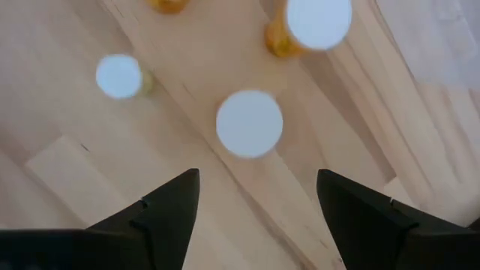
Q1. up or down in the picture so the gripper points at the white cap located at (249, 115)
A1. Up

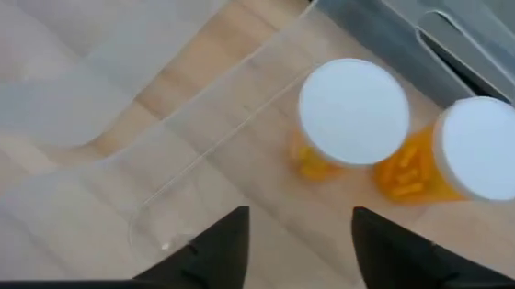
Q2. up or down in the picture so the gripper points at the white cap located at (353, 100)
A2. Up

